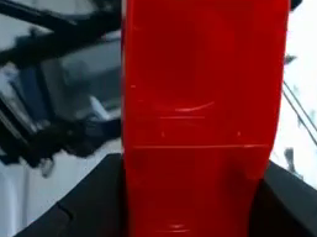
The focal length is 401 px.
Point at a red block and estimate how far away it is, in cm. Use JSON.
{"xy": [200, 121], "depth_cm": 8.2}
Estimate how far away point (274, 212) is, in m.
0.07
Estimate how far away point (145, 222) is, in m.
0.09
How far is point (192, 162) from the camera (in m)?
0.08
